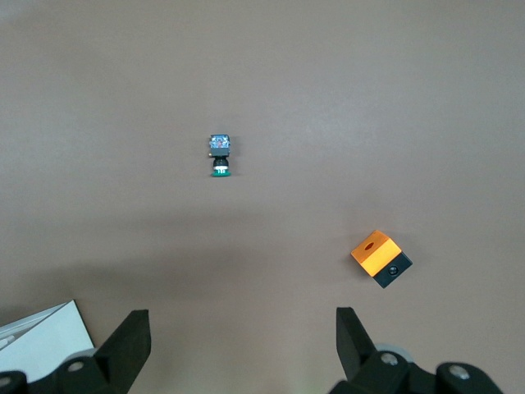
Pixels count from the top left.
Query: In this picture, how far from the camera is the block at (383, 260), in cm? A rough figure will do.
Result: 57 centimeters
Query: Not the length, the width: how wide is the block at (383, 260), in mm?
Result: 90 millimeters
